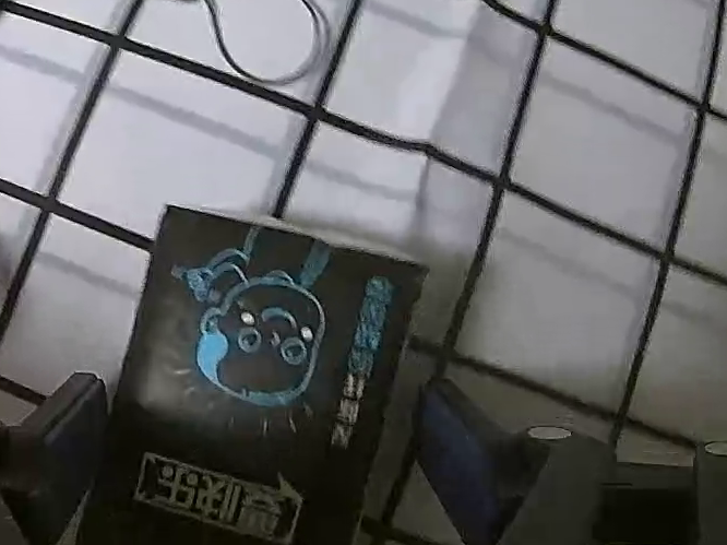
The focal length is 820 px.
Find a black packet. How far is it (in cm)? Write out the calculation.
Location: (266, 339)
Endpoints: (118, 382), (375, 451)
Apparent size = sqrt((375 - 118)^2 + (451 - 382)^2) = 266 px
Real size: about 4.2 cm
Distance from the camera = focal length * real size / apparent size = 820 * 4.2 / 266 = 12.9 cm
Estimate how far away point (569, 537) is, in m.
0.071
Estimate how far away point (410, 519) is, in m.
0.162
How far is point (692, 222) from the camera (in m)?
0.179
